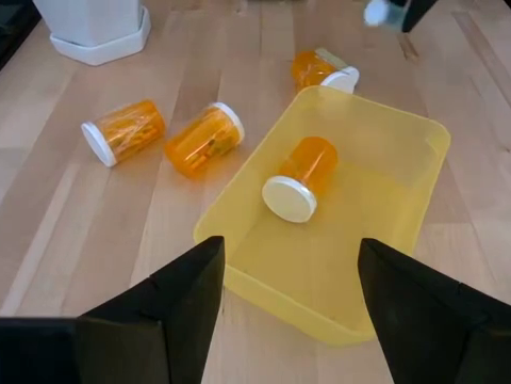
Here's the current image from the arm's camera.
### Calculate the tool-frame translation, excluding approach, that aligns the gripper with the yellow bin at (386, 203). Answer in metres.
right 0.102 metres and down 0.056 metres

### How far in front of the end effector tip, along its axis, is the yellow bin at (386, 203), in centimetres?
19.3 centimetres

